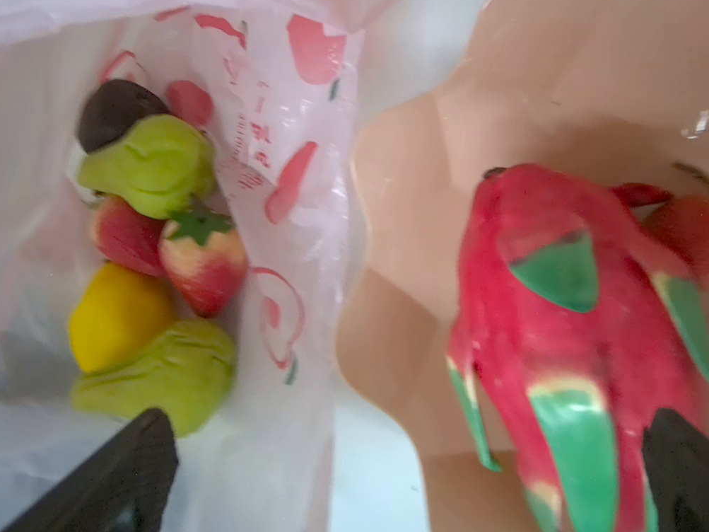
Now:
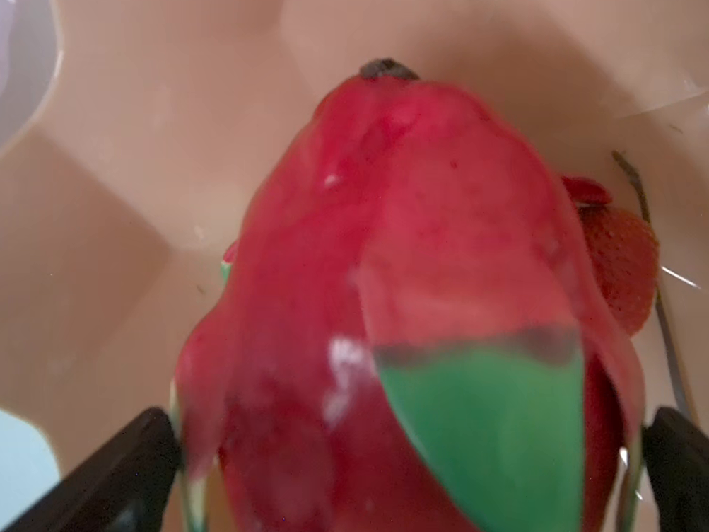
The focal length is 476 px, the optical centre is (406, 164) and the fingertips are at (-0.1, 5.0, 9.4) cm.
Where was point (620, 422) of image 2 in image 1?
[647, 278]
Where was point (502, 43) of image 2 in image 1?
[573, 135]
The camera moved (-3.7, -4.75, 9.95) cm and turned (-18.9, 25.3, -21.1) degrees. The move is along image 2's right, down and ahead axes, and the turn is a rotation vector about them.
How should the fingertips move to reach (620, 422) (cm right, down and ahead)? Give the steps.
Match in image 1: (647, 278)
Lens distortion: small
With the camera's turn undone = (647, 278) rotated by (18.9, -25.3, 21.1) degrees = (396, 149)
Shift in y = 149 − 422 = -273 px
Pixels from centre = 149 − 164 = -15 px
Depth = (focal length × move down − pixels from centre × move ahead) / shift = (476 × (-4.75) − (-15) × 9.95) / (-273) = (-2261 − (-149.25)) / (-273) = -2111.75 / (-273) = 7.7 cm
Right of the camera ≈ 3.5 cm
Down from the camera ≈ 3.9 cm
From the fingertips = (right, down, depth) − fingertips = (3.5, 3.9, 7.7) − (-0.1, 5.0, 9.4) = (3.6, -1.1, -1.7) cm
Between the fingers? maybe
